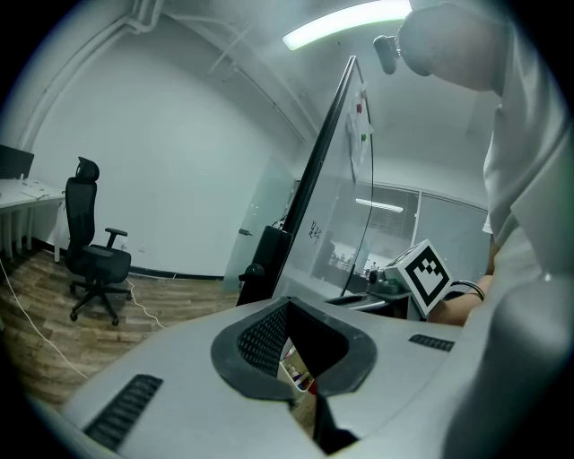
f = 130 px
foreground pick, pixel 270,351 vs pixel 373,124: pixel 270,351
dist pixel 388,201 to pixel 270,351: 2.20m
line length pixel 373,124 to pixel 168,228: 3.62m
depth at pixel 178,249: 1.60m
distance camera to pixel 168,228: 1.44m
